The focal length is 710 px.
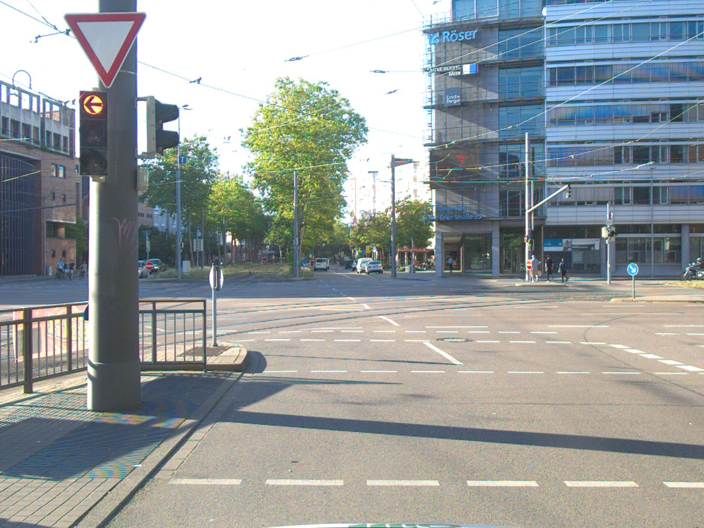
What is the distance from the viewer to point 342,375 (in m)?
9.68

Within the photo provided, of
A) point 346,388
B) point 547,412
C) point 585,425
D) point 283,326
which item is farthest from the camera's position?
point 283,326

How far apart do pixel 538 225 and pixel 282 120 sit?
25476 mm

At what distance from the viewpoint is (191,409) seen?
749cm

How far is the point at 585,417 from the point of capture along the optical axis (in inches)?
280

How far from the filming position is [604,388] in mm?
8718

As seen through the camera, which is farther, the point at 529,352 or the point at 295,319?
the point at 295,319

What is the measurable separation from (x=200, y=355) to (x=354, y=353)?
2.61m

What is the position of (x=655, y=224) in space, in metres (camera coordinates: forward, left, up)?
(60.02, -25.92, 3.22)

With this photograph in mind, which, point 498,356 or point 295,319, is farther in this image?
point 295,319

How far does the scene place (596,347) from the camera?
13028 mm

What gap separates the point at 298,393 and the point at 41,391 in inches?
123

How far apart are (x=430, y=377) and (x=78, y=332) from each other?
465 centimetres

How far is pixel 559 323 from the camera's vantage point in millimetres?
17516

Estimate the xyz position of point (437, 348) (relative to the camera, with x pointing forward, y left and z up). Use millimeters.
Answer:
(12749, -1534, -1453)

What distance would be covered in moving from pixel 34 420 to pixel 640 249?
60.0 meters

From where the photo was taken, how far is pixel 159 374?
980 cm

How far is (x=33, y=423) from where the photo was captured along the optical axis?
22.3 ft

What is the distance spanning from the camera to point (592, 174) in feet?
195

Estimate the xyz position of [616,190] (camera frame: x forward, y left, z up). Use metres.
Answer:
(59.51, -22.33, 5.89)

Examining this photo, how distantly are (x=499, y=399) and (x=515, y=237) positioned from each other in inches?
2407

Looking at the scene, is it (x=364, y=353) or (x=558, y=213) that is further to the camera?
(x=558, y=213)

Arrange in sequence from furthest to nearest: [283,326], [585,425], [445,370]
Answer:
[283,326]
[445,370]
[585,425]
